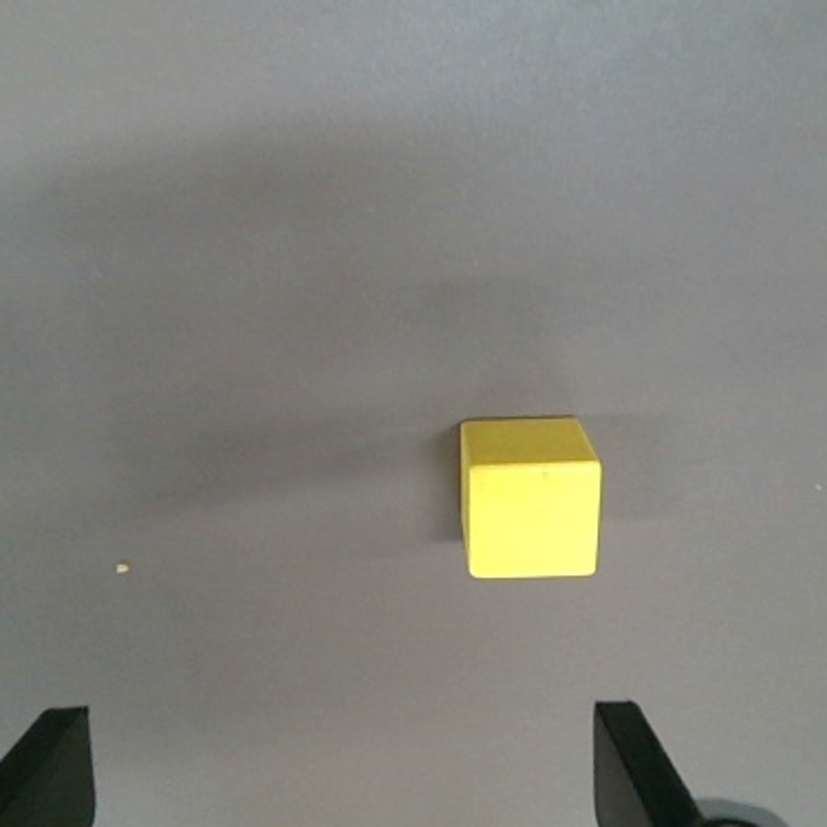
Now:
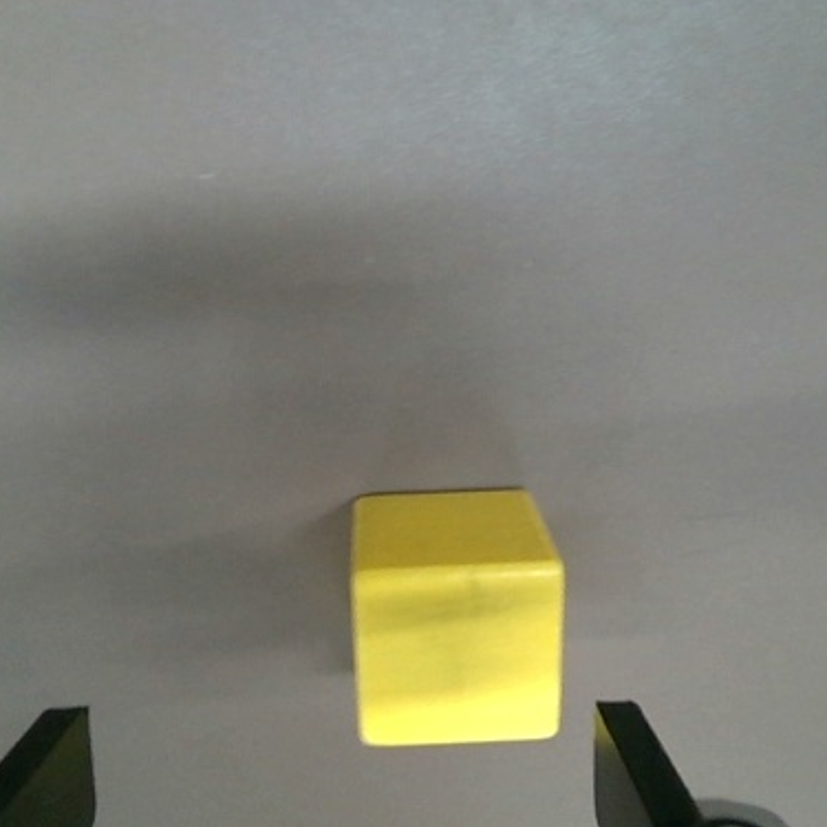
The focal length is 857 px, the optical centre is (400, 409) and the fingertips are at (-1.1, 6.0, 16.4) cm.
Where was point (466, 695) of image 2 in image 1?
[537, 548]
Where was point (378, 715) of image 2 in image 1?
[480, 559]
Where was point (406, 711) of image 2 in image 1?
[499, 557]
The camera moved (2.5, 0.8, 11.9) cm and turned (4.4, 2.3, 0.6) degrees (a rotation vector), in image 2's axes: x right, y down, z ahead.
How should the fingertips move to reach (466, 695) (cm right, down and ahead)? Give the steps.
Match in image 1: (537, 548)
Lens distortion: small
Corrected for the turn = (537, 548) rotated by (-4.4, -2.3, -0.6) degrees = (506, 614)
Disparity in y = 614 − 695 = -81 px
Pixels from centre = 614 − 409 = 205 px
Depth = (focal length × move down − pixels from centre × move ahead) / disparity = (857 × 0.8 − 205 × 11.9) / (-81) = (685.6 − 2439.5) / (-81) = -1753.9 / (-81) = 21.7 cm
Right of the camera = (x − centre x) × depth / focal length = (466 − 400) × 21.7 / 857 = 1.7 cm
Down from the camera = (y − centre y) × depth / focal length = (695 − 409) × 21.7 / 857 = 7.2 cm
Offset = (right, down, depth) − fingertips = (1.7, 7.2, 21.7) − (-1.1, 6.0, 16.4) = (2.8, 1.2, 5.3) cm
Is that point where the fingertips would close? no
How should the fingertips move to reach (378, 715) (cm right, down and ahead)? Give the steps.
Match in image 1: (480, 559)
Lens distortion: small
Corrected for the turn = (480, 559) rotated by (-4.4, -2.3, -0.6) degrees = (448, 627)
Disparity in y = 627 − 715 = -88 px
Pixels from centre = 627 − 409 = 218 px
Depth = (focal length × move down − pixels from centre × move ahead) / disparity = (857 × 0.8 − 218 × 11.9) / (-88) = (685.6 − 2594.2) / (-88) = -1908.6 / (-88) = 21.7 cm
Right of the camera = (x − centre x) × depth / focal length = (378 − 400) × 21.7 / 857 = -0.6 cm
Down from the camera = (y − centre y) × depth / focal length = (715 − 409) × 21.7 / 857 = 7.7 cm
Offset = (right, down, depth) − fingertips = (-0.6, 7.7, 21.7) − (-1.1, 6.0, 16.4) = (0.5, 1.7, 5.3) cm
Is that point where the fingertips would close? no
